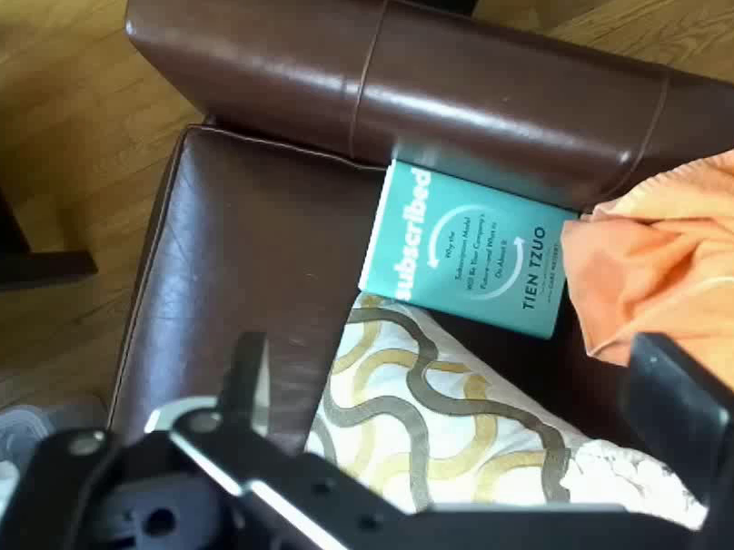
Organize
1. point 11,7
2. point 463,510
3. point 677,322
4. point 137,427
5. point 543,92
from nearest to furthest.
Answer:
point 463,510, point 677,322, point 543,92, point 137,427, point 11,7

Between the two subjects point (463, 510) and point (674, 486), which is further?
point (674, 486)

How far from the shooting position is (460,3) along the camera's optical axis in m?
0.929

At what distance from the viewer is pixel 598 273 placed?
0.715m

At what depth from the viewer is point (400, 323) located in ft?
2.537

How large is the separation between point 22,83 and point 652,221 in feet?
3.940

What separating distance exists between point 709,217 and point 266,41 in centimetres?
43.1

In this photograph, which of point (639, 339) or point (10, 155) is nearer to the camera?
point (639, 339)

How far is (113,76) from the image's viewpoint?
128.4 cm

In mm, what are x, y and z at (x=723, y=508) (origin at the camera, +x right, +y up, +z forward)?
(46, -30, 90)

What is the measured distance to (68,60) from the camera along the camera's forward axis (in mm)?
1284

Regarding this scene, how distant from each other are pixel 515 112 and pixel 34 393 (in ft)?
3.820

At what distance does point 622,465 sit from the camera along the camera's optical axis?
0.484 m

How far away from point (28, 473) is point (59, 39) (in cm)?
139.9

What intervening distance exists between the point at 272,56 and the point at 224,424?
0.593 meters

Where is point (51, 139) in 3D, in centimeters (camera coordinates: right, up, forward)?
(-63.4, 27.3, 129.7)

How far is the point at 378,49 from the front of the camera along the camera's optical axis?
0.639 meters

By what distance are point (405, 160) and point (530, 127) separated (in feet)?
0.586

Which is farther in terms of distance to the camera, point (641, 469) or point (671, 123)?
point (671, 123)

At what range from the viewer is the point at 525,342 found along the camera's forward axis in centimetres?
82.3

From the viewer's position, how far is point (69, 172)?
1301 millimetres

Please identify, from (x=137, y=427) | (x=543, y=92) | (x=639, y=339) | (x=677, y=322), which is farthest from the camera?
(x=137, y=427)

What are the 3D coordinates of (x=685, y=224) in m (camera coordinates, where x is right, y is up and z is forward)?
(0.281, 0.045, 0.618)
